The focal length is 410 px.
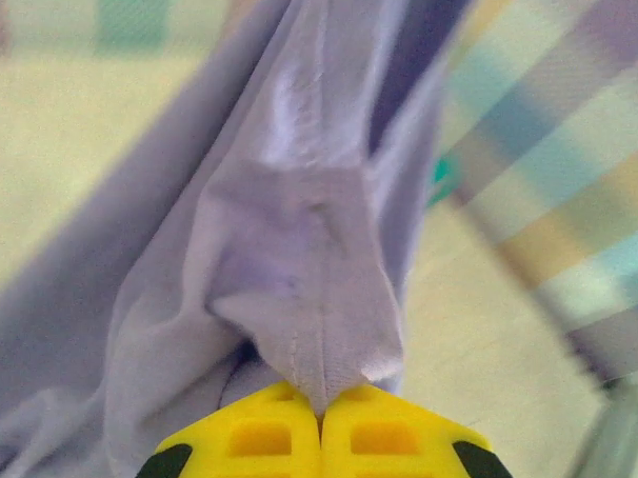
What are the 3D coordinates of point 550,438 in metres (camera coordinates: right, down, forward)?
(0.275, 0.237, 0.486)

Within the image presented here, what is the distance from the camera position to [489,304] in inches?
22.26

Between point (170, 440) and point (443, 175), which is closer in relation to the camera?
point (170, 440)

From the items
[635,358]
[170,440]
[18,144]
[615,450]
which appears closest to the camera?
[170,440]

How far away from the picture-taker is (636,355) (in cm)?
59.7

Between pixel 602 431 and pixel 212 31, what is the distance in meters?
0.758

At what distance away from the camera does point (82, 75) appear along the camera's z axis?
46.5cm

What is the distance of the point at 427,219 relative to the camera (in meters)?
0.605

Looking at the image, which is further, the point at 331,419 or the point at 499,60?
the point at 499,60

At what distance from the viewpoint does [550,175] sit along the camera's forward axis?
605 mm

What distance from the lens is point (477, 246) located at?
62.4 centimetres

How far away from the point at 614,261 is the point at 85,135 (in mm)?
692

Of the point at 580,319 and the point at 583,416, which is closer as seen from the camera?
the point at 583,416

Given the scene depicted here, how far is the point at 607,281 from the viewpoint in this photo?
1.947ft

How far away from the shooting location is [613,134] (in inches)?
21.12

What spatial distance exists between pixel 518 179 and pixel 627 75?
18.5 cm

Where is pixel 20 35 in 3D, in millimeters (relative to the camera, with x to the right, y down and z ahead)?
(-319, -218, 438)

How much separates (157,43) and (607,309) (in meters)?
0.740

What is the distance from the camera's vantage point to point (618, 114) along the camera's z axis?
0.526m

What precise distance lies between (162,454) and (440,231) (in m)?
0.581

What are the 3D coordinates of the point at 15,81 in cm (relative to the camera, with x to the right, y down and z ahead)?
(-31.3, -16.2, 42.2)

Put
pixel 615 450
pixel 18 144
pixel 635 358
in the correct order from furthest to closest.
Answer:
pixel 635 358 > pixel 615 450 > pixel 18 144

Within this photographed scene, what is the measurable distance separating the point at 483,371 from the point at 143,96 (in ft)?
1.716
